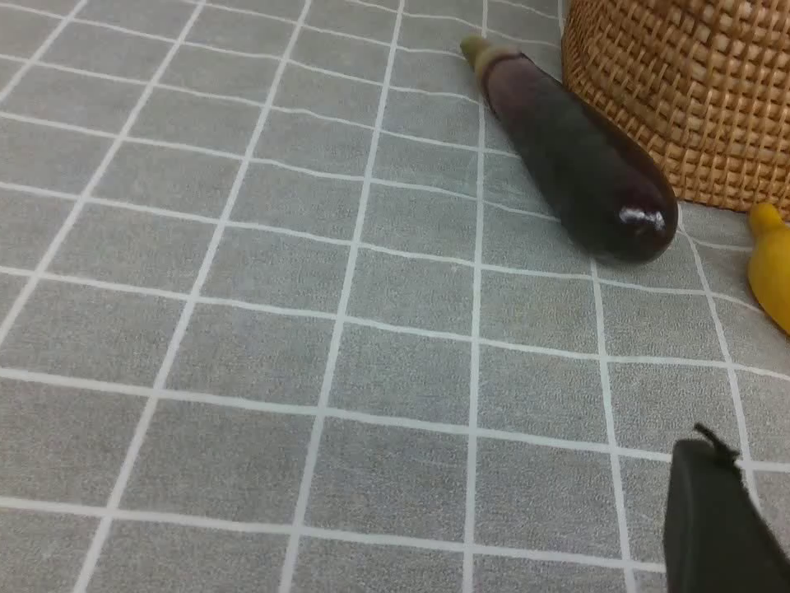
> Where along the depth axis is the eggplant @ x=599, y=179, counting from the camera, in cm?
Around 29.3 centimeters.
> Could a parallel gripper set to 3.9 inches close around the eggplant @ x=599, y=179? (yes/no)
yes
